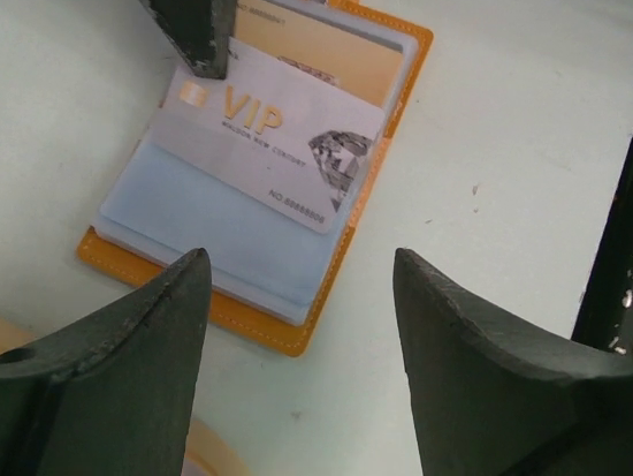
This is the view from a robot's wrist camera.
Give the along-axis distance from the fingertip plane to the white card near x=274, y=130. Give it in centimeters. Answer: 6.4cm
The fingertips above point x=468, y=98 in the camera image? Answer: no
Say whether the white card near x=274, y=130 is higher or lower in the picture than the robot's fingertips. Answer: higher
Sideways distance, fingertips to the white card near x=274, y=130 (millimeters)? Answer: left 11mm
